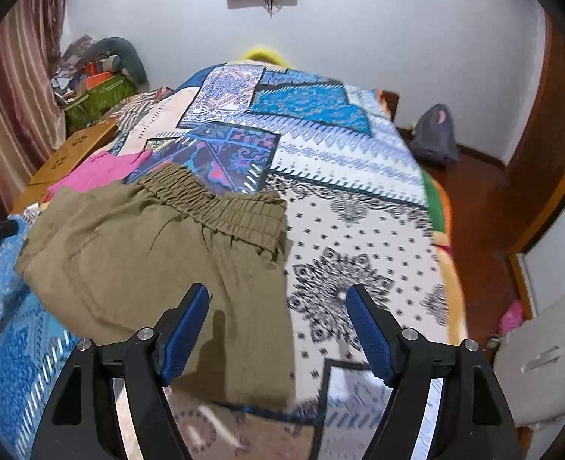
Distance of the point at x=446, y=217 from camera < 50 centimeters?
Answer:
yes
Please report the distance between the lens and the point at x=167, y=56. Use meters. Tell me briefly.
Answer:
The point at x=167, y=56 lies at roughly 1.121 meters from the camera.
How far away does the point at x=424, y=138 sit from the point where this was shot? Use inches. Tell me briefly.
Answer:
The point at x=424, y=138 has a depth from the camera of 44.7 inches.
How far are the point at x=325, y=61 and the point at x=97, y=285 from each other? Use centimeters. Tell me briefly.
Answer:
Straight-line distance, the point at x=325, y=61 to the point at x=97, y=285: 153.3 centimeters.
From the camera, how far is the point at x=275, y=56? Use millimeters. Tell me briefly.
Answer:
From the viewpoint of this photo, the point at x=275, y=56 is 1139 millimeters away.
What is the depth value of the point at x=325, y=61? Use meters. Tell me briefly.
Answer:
Relative to the camera, the point at x=325, y=61 sits at a depth of 1.133 meters.
